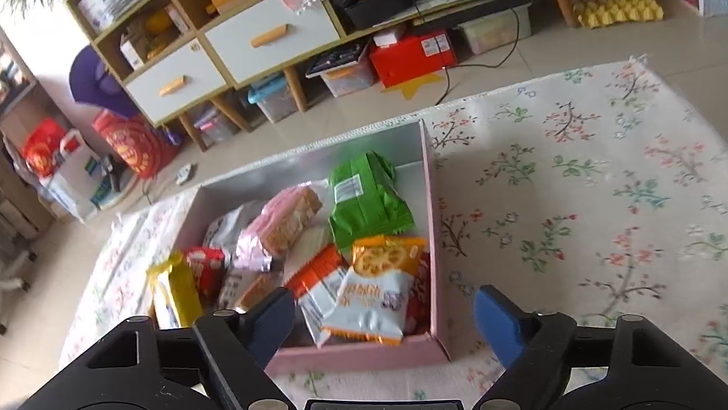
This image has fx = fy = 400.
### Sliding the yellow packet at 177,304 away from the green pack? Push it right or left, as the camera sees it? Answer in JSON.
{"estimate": "left"}

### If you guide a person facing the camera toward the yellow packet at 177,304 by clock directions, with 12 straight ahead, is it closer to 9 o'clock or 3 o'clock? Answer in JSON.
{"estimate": "3 o'clock"}

